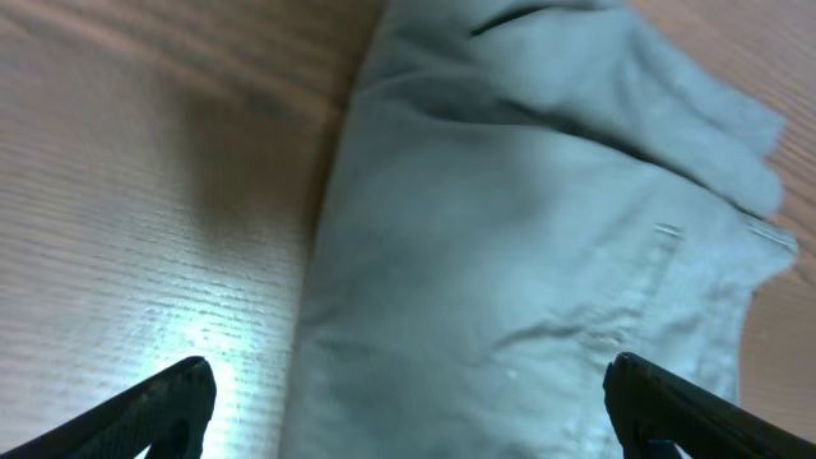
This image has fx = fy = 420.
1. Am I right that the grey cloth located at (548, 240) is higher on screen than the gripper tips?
Yes.
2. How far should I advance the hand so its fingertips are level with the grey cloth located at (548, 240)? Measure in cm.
~13.4 centimetres.
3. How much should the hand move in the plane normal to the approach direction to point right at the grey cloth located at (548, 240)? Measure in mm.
Right 77 millimetres / down 34 millimetres.
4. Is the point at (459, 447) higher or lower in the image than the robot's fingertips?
Lower.
